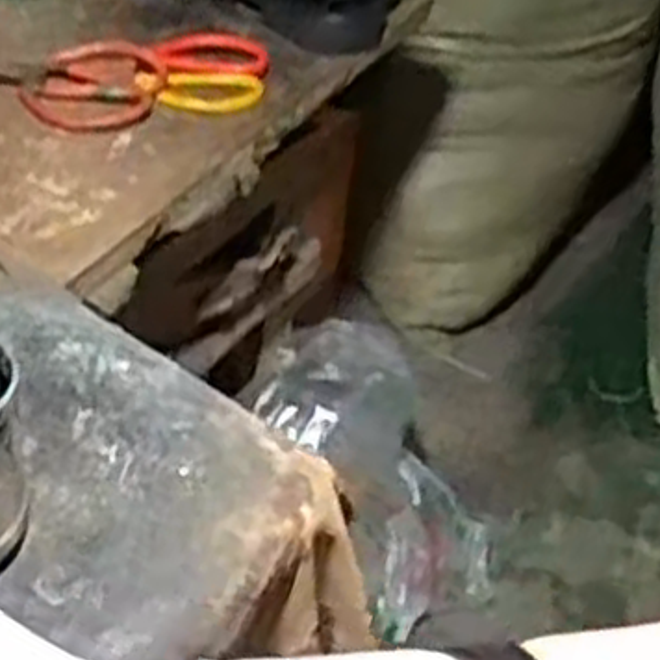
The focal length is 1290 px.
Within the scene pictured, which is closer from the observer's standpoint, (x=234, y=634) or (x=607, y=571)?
(x=234, y=634)

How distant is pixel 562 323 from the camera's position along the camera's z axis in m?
1.72

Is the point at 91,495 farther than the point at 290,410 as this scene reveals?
No

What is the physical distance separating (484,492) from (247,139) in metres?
0.60

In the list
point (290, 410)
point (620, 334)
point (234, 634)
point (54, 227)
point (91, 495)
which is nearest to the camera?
point (234, 634)

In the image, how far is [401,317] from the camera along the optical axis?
5.454 feet

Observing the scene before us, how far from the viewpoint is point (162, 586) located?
53.8 centimetres

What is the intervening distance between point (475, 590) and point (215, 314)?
406 mm

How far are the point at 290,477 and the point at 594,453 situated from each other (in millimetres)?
971

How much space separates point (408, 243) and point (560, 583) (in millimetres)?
516

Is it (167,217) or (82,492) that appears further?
(167,217)

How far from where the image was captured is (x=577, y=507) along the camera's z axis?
146.4cm

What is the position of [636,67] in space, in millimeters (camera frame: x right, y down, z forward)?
(362, -312, 1604)

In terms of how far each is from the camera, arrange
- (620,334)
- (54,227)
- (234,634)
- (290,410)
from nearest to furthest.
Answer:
(234,634) → (54,227) → (290,410) → (620,334)

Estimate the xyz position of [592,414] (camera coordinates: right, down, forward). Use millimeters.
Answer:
(310, 101, 1580)

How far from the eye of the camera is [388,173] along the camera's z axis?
5.126 feet

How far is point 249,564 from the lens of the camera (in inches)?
21.97

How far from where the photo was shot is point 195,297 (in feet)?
3.49

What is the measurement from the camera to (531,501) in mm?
1453

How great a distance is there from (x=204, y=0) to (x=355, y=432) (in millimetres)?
417

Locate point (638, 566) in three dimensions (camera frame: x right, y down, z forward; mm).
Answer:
(315, 244, 1364)

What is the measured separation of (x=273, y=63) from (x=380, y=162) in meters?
0.42

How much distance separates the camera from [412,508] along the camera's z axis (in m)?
1.27
